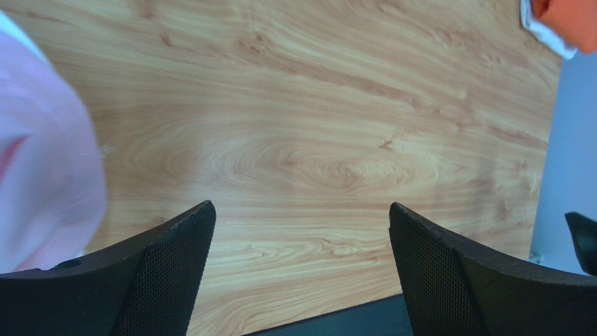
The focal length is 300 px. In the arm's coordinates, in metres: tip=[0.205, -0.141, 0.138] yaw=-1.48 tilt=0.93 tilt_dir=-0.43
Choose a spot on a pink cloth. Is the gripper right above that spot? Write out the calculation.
Pink cloth: at (52, 180)
Where the gripper would land: (216, 178)
Error right in the picture: about -0.098 m
Error up in the picture: about 0.019 m
Picture right, in the arm's axes = (cos(yaw), sin(yaw)) = (cos(-1.48), sin(-1.48)) = (0.091, -0.996)
Picture up, in the arm's axes = (-sin(yaw), cos(yaw)) = (0.996, 0.091)
Move = error right * picture right + error up * picture up = -0.098 * (0.091, -0.996) + 0.019 * (0.996, 0.091) = (0.010, 0.099) m
Goal = tip + move = (0.205, -0.141) + (0.010, 0.099) = (0.215, -0.042) m
Distance to move = sqrt(0.010^2 + 0.099^2) = 0.100 m
Lined up (within 0.02 m)? 0.100 >= 0.02, so no
